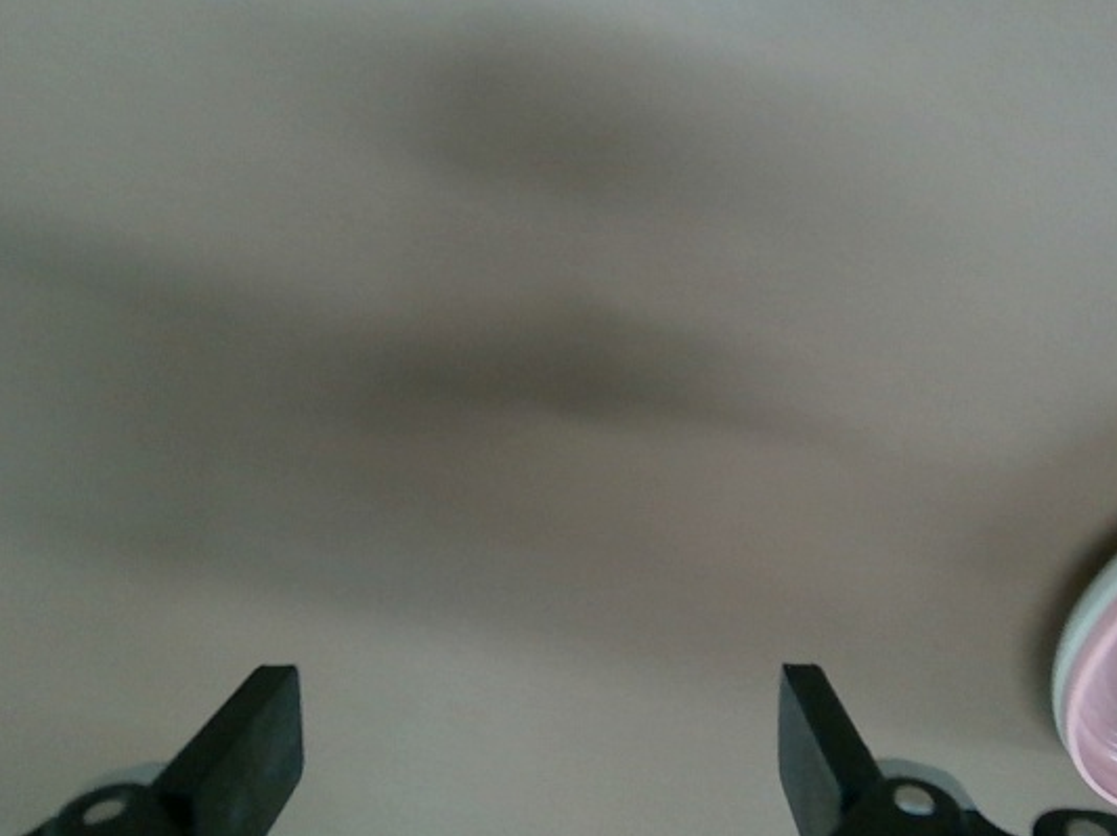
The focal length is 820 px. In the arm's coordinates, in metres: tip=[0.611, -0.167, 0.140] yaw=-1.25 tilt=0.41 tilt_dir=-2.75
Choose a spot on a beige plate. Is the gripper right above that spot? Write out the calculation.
Beige plate: pixel (1092, 629)
Going straight down, the gripper lands at: (549, 353)
Gap right in the picture ≈ 0.215 m
Gap up in the picture ≈ -0.116 m
Picture right, in the arm's axes = (cos(yaw), sin(yaw)) = (cos(-1.25), sin(-1.25)) = (0.315, -0.949)
Picture up, in the arm's axes = (-sin(yaw), cos(yaw)) = (0.949, 0.315)
Move = gap right × picture right + gap up × picture up = 0.215 × (0.315, -0.949) + (-0.116) × (0.949, 0.315) = (-0.042, -0.241) m
New position = tip + move = (0.611, -0.167) + (-0.042, -0.241) = (0.569, -0.408) m
Distance to move = √((-0.042)² + (-0.241)²) = 0.245 m
Lined up (within 0.02 m)? 0.245 ≥ 0.02, so no
